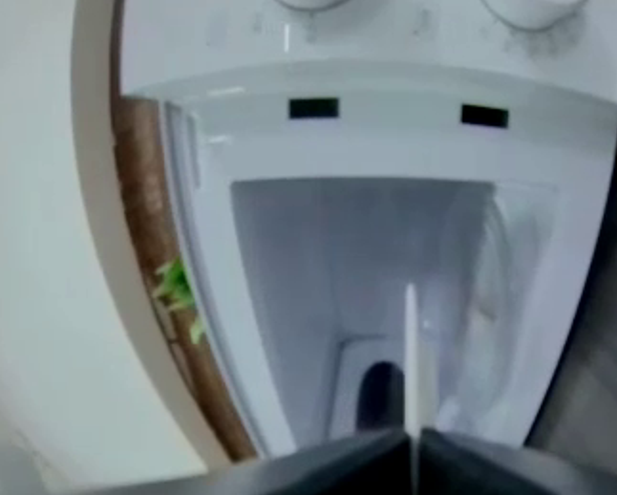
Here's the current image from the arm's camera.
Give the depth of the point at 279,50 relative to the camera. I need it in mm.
97
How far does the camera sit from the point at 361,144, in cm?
13.0
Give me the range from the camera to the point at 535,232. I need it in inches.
5.4
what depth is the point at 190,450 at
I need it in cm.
69.2
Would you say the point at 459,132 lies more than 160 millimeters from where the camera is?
Nope
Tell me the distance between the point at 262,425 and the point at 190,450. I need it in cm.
69.4
